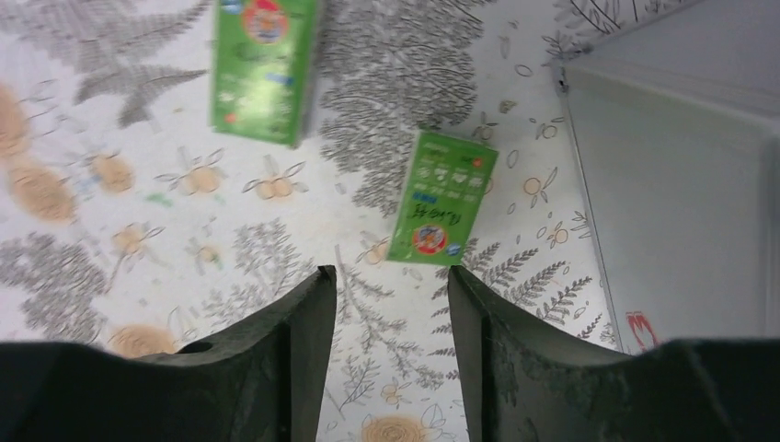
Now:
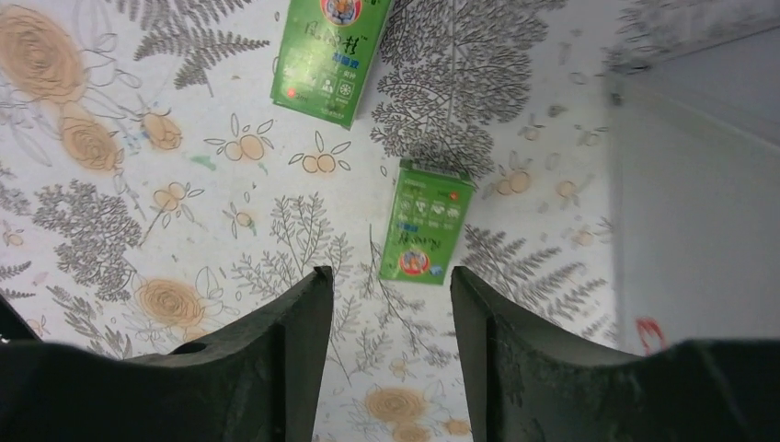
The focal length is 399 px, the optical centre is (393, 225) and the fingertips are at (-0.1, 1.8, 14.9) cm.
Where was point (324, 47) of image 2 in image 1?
[255, 68]
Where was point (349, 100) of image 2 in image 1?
[291, 119]
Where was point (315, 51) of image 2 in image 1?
[247, 73]
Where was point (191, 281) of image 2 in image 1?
[164, 324]
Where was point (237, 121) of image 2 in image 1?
[186, 154]
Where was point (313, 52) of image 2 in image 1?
[245, 75]
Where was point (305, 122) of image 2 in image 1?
[254, 147]
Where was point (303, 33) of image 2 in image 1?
[232, 56]
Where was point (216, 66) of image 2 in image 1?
[157, 101]
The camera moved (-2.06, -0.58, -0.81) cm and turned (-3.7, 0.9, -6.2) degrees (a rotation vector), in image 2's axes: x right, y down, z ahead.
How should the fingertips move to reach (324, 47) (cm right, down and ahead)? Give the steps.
Same point in image 1: (255, 68)
Lens distortion: small
Corrected for the turn = (255, 68) rotated by (3.7, -0.9, 6.2) degrees = (264, 21)
Parallax in x = 264 - 324 = -60 px
Pixels from centre = 264 - 393 = -129 px
Depth = (focal length × move right - pixels from centre × move ahead) / parallax = (399 × (-2.06) - (-129) × (-0.81)) / (-60) = (-821.94 - 104.49) / (-60) = -926.43 / (-60) = 15.4 cm
Right of the camera = (x - centre x) × depth / focal length = (324 - 393) × 15.4 / 399 = -2.7 cm
Down from the camera = (y - centre y) × depth / focal length = (47 - 225) × 15.4 / 399 = -6.9 cm
From the fingertips = (right, down, depth) - fingertips = (-2.7, -6.9, 15.4) - (-0.1, 1.8, 14.9) = (-2.6, -8.7, 0.5) cm
Between the fingers? no
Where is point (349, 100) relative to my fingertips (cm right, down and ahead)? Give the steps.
Same point in image 1: (291, 119)
Lens distortion: small
Corrected for the turn = (291, 119) rotated by (3.7, -0.9, 6.2) degrees = (296, 79)
Parallax in x = 296 - 349 = -53 px
Pixels from centre = 296 - 393 = -97 px
Depth = (focal length × move right - pixels from centre × move ahead) / parallax = (399 × (-2.06) - (-97) × (-0.81)) / (-53) = (-821.94 - 78.57) / (-53) = -900.51 / (-53) = 17.0 cm
Right of the camera = (x - centre x) × depth / focal length = (349 - 393) × 17.0 / 399 = -1.9 cm
Down from the camera = (y - centre y) × depth / focal length = (100 - 225) × 17.0 / 399 = -5.3 cm
From the fingertips = (right, down, depth) - fingertips = (-1.9, -5.3, 17.0) - (-0.1, 1.8, 14.9) = (-1.8, -7.1, 2.1) cm
Between the fingers? no
